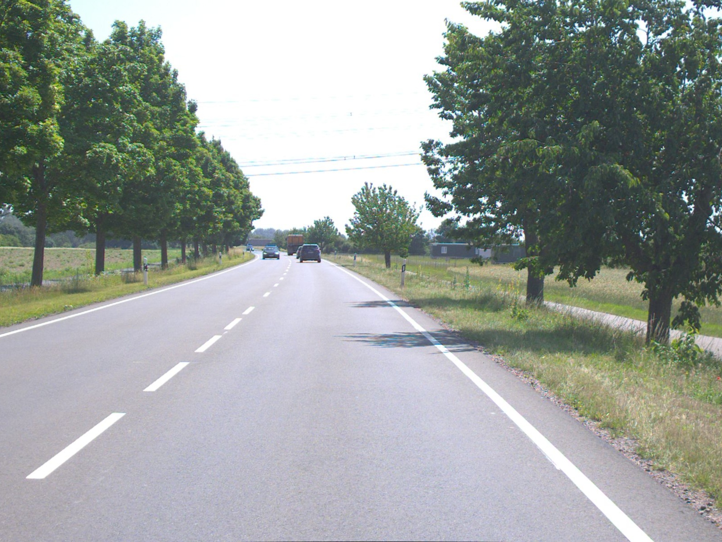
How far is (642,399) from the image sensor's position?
15.8m

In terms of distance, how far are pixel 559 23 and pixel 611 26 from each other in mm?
1065

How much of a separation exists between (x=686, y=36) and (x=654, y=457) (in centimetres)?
1585

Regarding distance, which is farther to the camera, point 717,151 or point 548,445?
point 717,151

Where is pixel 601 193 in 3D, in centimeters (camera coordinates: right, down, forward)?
(388, -124, 2491)

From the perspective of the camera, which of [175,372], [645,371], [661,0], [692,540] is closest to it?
[692,540]

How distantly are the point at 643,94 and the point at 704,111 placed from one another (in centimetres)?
379

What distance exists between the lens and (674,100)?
86.4ft

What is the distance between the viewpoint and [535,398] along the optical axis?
50.5 ft

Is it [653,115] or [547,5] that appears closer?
[653,115]

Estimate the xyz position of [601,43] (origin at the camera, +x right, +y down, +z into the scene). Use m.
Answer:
(4.09, -3.85, 26.34)

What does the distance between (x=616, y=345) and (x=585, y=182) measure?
8.58 feet

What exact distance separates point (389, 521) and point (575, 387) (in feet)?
26.8

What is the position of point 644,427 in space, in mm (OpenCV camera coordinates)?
(2351, 1288, 12829)

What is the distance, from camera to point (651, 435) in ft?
41.0

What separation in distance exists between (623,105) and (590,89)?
60 centimetres

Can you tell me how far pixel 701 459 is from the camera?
36.1ft

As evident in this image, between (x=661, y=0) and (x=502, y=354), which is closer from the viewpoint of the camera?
(x=502, y=354)

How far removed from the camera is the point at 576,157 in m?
25.4

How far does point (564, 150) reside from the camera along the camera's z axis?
23.5m

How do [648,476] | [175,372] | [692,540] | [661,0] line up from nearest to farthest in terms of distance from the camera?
[692,540] → [648,476] → [175,372] → [661,0]

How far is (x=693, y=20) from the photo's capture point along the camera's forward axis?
25876 mm

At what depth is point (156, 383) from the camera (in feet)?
55.0
